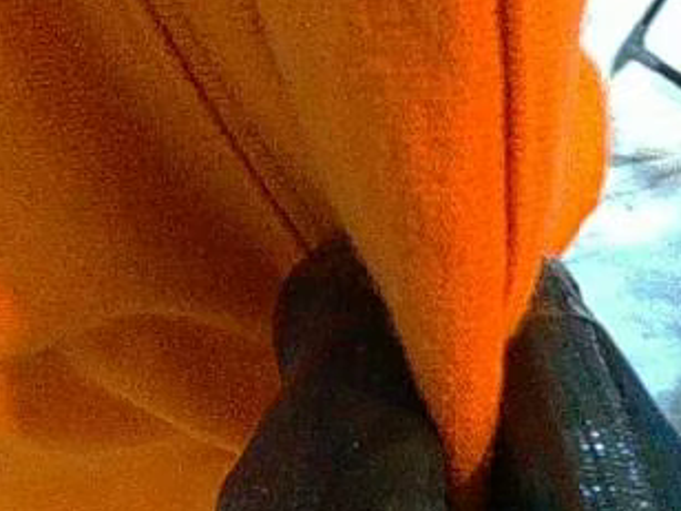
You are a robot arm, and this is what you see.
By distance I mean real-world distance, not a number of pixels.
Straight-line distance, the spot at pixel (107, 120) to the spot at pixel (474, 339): 4.6 centimeters.
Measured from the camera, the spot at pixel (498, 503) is 6.3 centimeters away.
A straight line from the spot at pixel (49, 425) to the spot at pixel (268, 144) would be 5.3 centimeters long.
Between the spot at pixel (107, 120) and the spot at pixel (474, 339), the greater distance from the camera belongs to the spot at pixel (107, 120).
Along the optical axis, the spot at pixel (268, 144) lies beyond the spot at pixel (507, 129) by 2.4 centimeters.
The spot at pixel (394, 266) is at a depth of 6.1 centimeters.
